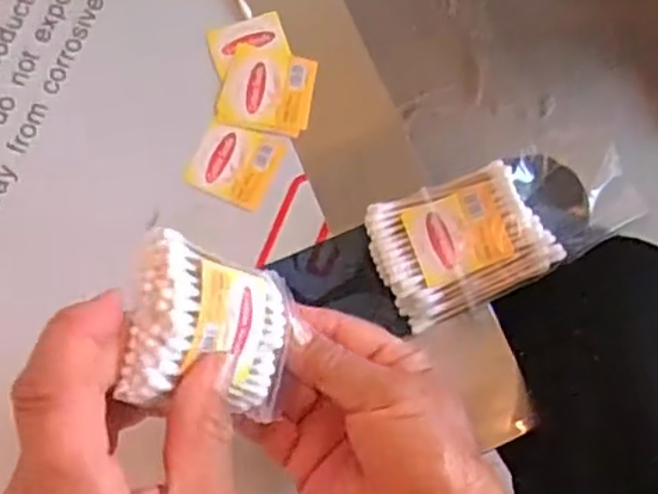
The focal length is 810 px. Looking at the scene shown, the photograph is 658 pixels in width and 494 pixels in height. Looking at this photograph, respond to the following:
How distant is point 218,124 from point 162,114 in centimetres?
3.1

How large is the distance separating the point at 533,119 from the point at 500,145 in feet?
0.155

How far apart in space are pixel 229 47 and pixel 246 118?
4.2 cm

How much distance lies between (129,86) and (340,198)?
5.13 inches

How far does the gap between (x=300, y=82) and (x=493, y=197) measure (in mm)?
120

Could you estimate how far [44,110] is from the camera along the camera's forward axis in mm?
431

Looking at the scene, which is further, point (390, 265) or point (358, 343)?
point (390, 265)

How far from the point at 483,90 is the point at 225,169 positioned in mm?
575

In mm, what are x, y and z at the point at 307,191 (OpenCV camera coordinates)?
(-11, -28, 411)

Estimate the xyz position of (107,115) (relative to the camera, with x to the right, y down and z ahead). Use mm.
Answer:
(-118, -70, 429)

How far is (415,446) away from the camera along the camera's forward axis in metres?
0.305

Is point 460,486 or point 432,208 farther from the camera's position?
point 432,208

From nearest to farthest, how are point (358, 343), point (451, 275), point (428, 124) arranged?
point (358, 343)
point (451, 275)
point (428, 124)

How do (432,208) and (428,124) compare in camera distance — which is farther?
(428,124)

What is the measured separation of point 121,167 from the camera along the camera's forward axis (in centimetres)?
42.0

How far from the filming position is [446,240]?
38.3 cm

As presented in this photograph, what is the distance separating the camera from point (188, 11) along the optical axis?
44.0cm

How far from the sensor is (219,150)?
0.420m

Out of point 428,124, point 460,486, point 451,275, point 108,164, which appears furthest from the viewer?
point 428,124

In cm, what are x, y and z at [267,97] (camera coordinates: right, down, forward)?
(-3.3, -7.9, 42.5)

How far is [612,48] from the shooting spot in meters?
0.895

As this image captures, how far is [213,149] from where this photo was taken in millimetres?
420

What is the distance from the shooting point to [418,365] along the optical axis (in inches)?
13.16
